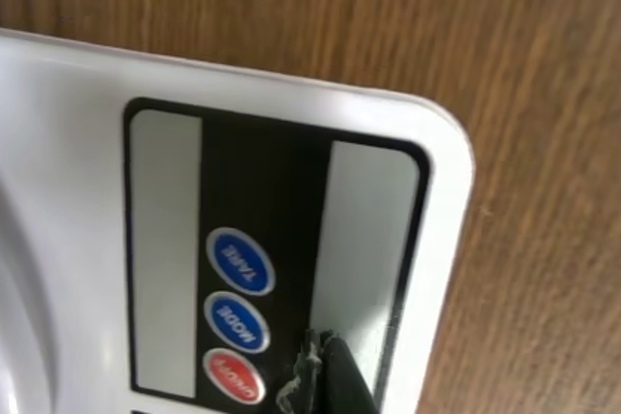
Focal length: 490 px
Q: From where this photo was taken, how far away is the scale at pixel <136, 212>? Roughly is fine. Spell it out.
A: Four inches
Q: Give me the range from the camera to the red button at pixel <231, 371>. Roughly is fine. Spell it out.
A: Four inches
